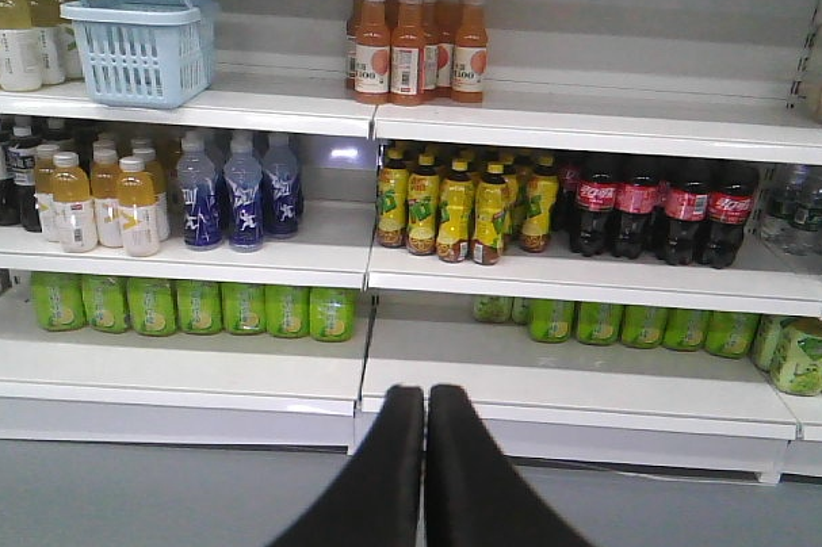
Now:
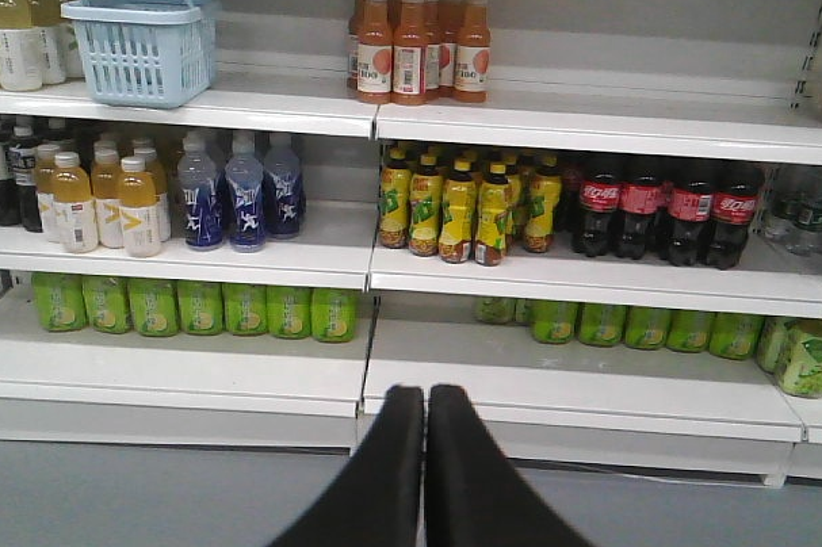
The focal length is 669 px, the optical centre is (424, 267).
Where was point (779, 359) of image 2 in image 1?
[774, 357]
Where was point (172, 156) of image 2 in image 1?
[171, 156]
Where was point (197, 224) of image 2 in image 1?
[195, 223]
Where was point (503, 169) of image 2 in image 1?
[500, 169]
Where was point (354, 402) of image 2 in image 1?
[352, 401]
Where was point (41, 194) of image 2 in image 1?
[40, 194]
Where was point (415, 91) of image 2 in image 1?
[412, 91]
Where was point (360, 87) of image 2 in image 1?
[358, 87]
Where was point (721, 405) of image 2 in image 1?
[716, 403]
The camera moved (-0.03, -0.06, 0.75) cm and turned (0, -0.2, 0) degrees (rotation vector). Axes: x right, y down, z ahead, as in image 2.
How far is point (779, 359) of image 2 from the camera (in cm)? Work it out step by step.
Match in image 1: (774, 357)
Lens distortion: small
Without the rotation = (774, 357) rotated by (0, 0.2, 0) degrees = (777, 357)
Parallax in x = 777 - 779 = -2 px, too small to triangulate
Depth by eye ≈ 145.4 cm
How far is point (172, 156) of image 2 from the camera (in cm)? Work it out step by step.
Match in image 1: (171, 156)
Lens distortion: small
Without the rotation = (171, 156) rotated by (0, 0.2, 0) degrees = (174, 156)
Parallax in x = 174 - 172 = 2 px, too small to triangulate
Depth by eye ≈ 135.0 cm
